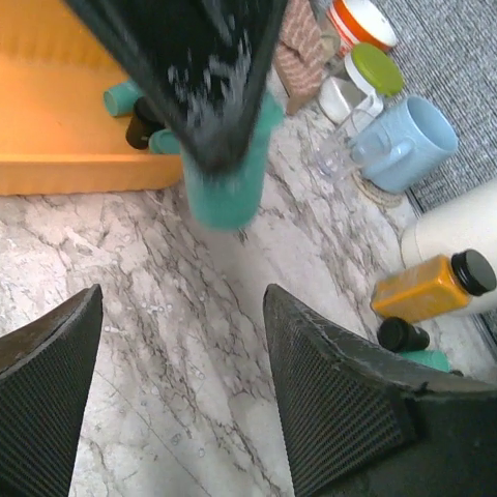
Question: Work out how far left or right the amber bottle at 441,285 is from the claw. Reply in plain English.
Answer: The left/right displacement of the amber bottle at 441,285 relative to the tool tip is 239 mm to the right.

Question: Along the approach axis only, how far from the fingertips to the amber bottle at 441,285? Reply in plain English.
Answer: The along-axis distance from the fingertips to the amber bottle at 441,285 works out to 134 mm.

